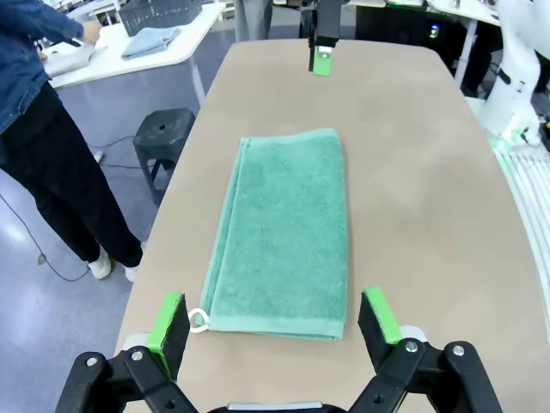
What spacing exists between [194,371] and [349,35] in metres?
2.78

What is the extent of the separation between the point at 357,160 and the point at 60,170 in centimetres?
84.6

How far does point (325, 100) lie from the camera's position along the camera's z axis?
606mm

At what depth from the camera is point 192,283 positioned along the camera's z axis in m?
0.40

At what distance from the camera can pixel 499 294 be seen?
34.0 cm

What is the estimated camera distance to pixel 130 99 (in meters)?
2.38

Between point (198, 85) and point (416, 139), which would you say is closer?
point (416, 139)

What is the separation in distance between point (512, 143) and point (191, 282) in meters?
0.86

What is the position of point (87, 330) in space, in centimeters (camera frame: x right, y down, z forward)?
(-89.8, 56.9, 123.5)

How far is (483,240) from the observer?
39.1 cm

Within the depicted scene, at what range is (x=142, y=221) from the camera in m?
1.59

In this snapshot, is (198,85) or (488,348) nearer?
(488,348)

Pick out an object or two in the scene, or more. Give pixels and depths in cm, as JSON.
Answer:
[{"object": "small white tag", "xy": [198, 321], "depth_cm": 36.3}, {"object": "mint green towel", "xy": [287, 228], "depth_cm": 43.2}]

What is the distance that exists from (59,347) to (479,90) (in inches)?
126.32

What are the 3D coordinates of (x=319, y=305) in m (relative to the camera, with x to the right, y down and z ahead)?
(0.053, 0.110, 0.356)

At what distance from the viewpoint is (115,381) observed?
8.3cm

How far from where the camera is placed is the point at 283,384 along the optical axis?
31.2cm

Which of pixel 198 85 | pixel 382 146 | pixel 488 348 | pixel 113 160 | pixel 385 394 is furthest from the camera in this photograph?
pixel 113 160
